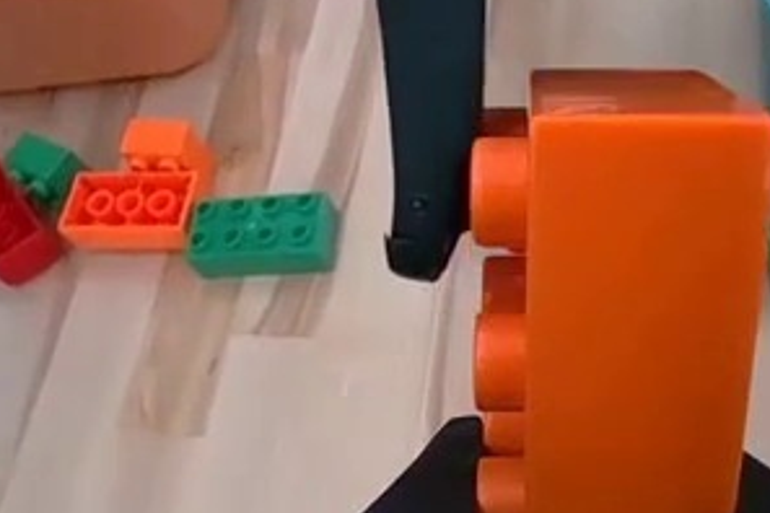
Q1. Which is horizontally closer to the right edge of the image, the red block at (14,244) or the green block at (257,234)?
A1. the green block

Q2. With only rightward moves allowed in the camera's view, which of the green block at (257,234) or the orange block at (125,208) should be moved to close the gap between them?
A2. the orange block

